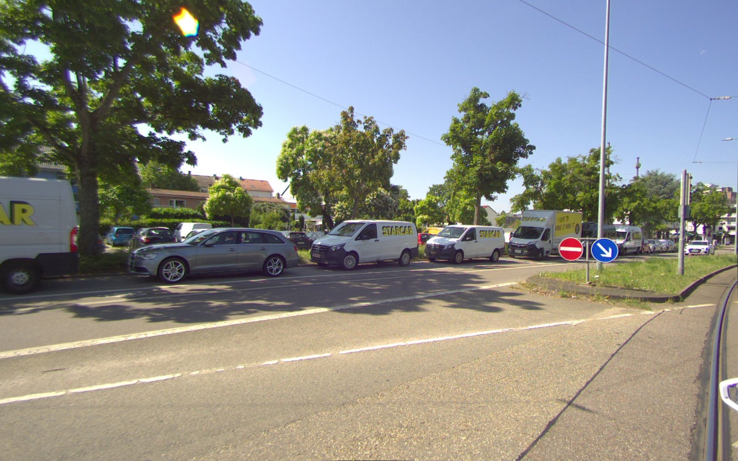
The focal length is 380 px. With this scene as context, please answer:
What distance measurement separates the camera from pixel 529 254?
83.4 ft

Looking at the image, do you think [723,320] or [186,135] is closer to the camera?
[723,320]

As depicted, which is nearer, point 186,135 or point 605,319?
point 605,319

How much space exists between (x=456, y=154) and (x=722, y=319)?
20.8m

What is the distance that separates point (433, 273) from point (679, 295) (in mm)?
6692

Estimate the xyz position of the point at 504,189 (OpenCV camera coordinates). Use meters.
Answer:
(9.48, -3.03, 27.13)

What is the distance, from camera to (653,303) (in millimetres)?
8427

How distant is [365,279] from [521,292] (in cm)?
432

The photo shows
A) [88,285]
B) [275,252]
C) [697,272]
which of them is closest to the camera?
[88,285]

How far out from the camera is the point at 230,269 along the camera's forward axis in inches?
442

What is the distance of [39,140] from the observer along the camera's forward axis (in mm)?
12803

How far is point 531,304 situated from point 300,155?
37384mm

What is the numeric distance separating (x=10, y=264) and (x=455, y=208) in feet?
195

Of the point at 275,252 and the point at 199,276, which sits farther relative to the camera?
the point at 275,252

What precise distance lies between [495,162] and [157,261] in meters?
18.4

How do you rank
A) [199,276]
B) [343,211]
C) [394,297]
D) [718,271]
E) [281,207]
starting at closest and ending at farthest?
[394,297], [199,276], [718,271], [343,211], [281,207]

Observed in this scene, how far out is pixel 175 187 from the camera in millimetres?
72747

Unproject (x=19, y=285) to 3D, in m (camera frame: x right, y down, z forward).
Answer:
(-7.71, 1.09, 8.27)

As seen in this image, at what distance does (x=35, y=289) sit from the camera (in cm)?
860

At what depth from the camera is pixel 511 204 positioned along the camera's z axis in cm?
2995

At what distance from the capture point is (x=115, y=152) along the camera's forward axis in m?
11.3

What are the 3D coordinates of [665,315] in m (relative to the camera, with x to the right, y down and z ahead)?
(5.59, 1.52, 7.20)

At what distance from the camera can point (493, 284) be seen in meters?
10.3
